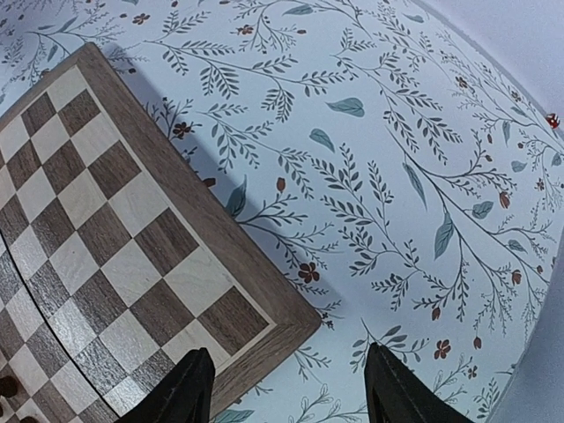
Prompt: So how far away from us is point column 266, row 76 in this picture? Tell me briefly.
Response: Looks like 22.7 cm.

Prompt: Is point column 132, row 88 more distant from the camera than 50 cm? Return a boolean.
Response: false

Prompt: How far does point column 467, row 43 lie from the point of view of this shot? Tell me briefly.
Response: Roughly 27.3 cm from the viewpoint.

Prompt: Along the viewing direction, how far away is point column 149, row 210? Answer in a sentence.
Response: Point column 149, row 210 sits about 17.1 cm away.

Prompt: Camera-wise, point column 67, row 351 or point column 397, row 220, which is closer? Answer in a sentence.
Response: The nearer one is point column 67, row 351.

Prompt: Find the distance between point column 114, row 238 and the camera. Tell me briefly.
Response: Somewhere near 16.4 cm.

